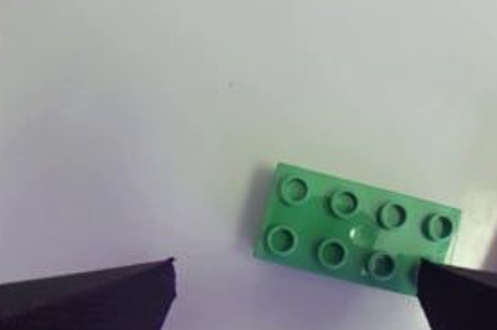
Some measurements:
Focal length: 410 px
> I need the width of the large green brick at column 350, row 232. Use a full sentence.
Width-wise, the large green brick at column 350, row 232 comes in at 0.030 m.
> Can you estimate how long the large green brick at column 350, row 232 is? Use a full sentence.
Judging from the image, the large green brick at column 350, row 232 is about 0.060 m long.
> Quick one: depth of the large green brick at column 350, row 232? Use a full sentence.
Judging by eye, the large green brick at column 350, row 232 is 0.127 m from the camera.
